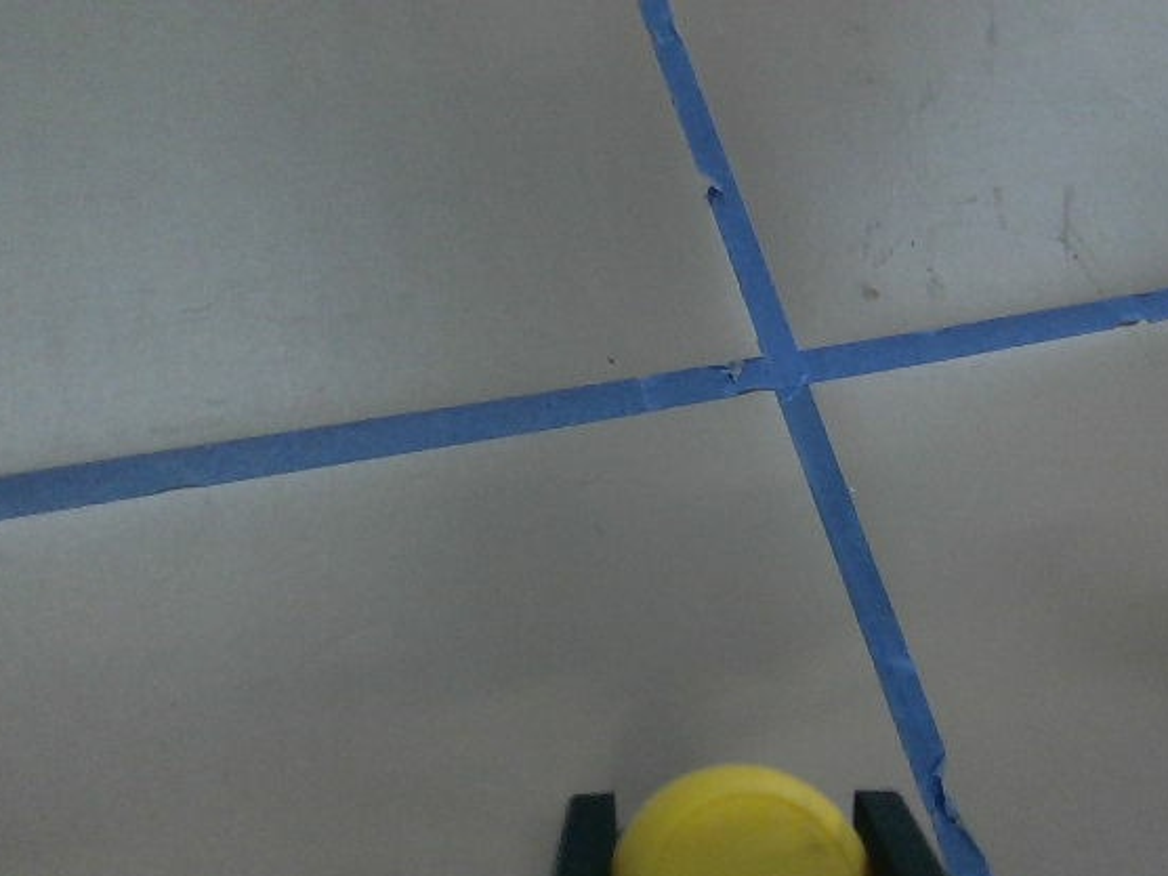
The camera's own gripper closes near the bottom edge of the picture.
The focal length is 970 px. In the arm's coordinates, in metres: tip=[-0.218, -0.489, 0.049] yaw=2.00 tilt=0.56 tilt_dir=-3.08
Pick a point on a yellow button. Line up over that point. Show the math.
Yellow button: at (738, 872)
Spot straight below the gripper: (735, 862)
Offset right in the image: about -0.006 m
Offset up in the image: about -0.003 m
Image right, in the arm's axes = (cos(yaw), sin(yaw)) = (cos(2.00), sin(2.00)) = (-0.416, 0.909)
Image up, in the arm's axes = (-sin(yaw), cos(yaw)) = (-0.909, -0.416)
Move = offset right * image right + offset up * image up = -0.006 * (-0.416, 0.909) + (-0.003) * (-0.909, -0.416) = (0.005, -0.004) m
Goal = tip + move = (-0.218, -0.489) + (0.005, -0.004) = (-0.213, -0.493) m
Distance to move = sqrt(0.005^2 + (-0.004)^2) = 0.006 m
Lined up to begin with (within 0.02 m)? 0.006 < 0.02, so yes
